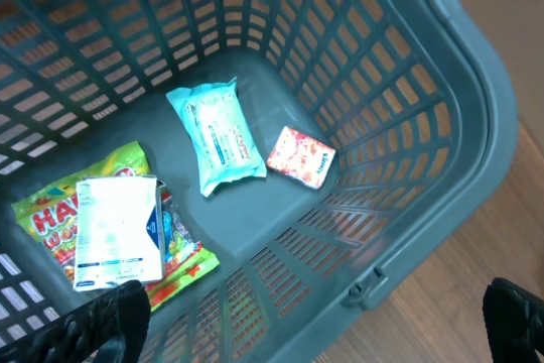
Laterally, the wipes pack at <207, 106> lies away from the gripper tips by 5.1 in left.
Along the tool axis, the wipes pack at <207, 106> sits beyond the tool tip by 12.1 in.
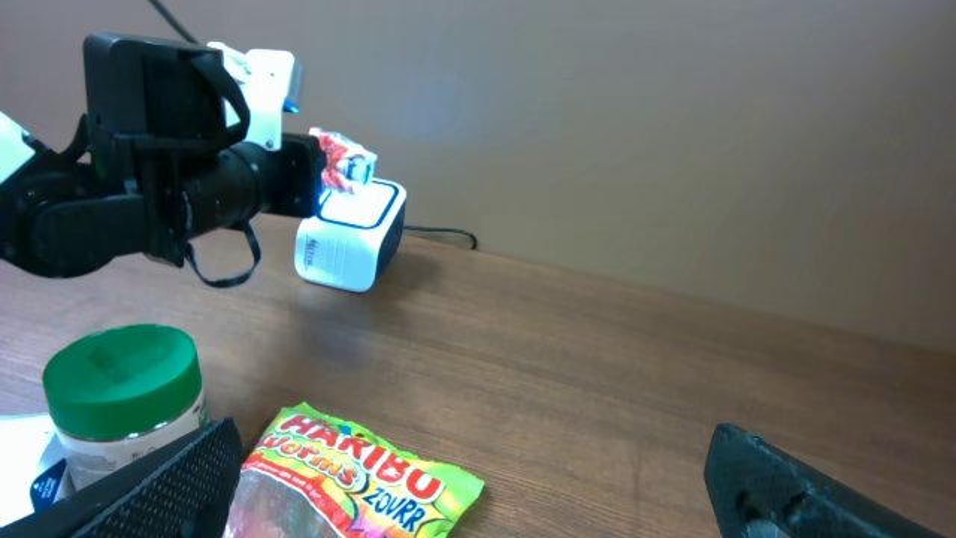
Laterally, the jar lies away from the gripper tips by 6.8 in left.
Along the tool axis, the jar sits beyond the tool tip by 4.7 in.
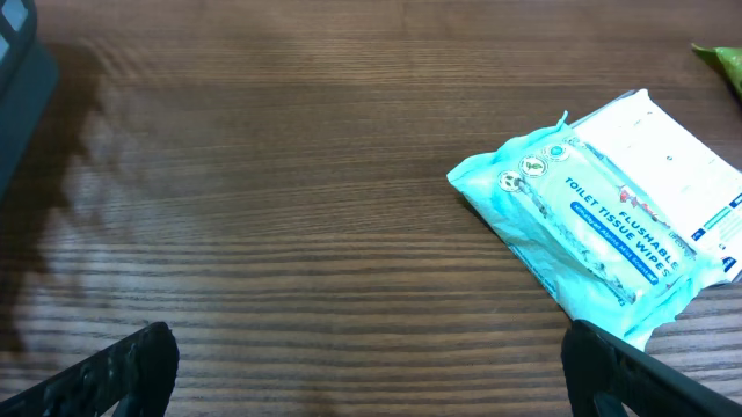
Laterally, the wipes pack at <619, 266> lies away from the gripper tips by 4.6 in right.
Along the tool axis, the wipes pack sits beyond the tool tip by 2.9 in.
